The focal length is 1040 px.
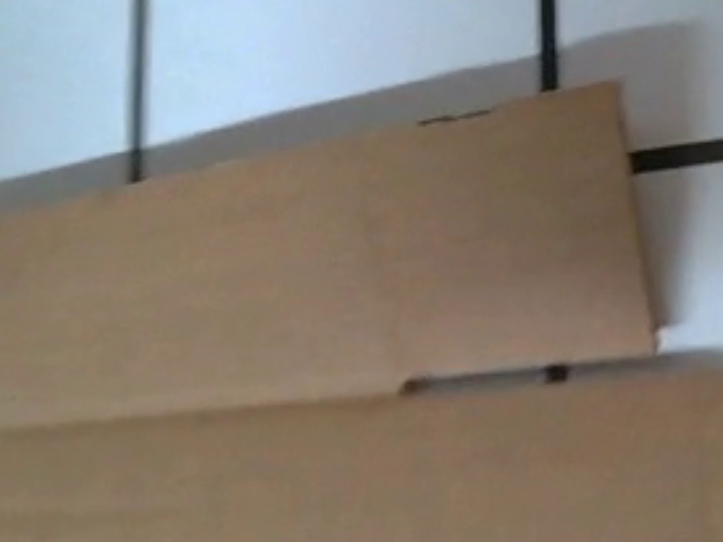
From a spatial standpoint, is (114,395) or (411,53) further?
(114,395)

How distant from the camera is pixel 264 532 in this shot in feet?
0.675

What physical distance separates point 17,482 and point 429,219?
119mm

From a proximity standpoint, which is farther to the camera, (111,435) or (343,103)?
(111,435)

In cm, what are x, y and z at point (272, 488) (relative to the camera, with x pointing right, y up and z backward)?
(-1.7, -4.3, -20.6)

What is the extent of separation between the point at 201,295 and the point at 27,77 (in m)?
0.080

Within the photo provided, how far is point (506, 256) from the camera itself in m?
0.184

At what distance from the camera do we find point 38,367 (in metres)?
0.248

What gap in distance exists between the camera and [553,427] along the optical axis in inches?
6.86

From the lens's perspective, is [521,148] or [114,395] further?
[114,395]

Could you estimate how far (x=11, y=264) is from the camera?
10.16 inches

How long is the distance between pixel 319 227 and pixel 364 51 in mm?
36

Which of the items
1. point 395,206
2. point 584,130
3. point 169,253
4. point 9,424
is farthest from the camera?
point 9,424

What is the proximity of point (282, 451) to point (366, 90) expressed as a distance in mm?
72

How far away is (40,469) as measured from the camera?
243mm

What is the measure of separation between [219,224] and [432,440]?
0.223 feet

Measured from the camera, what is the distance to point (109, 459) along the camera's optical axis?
0.761 feet

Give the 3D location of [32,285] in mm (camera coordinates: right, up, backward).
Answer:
(-74, -4, -253)

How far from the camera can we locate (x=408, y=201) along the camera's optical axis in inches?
7.78

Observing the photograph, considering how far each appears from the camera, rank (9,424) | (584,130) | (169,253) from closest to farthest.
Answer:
(584,130) < (169,253) < (9,424)

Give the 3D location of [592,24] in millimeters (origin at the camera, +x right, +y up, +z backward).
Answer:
(41, 43, -182)

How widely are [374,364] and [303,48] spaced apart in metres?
0.067

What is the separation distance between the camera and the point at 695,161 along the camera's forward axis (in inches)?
6.58
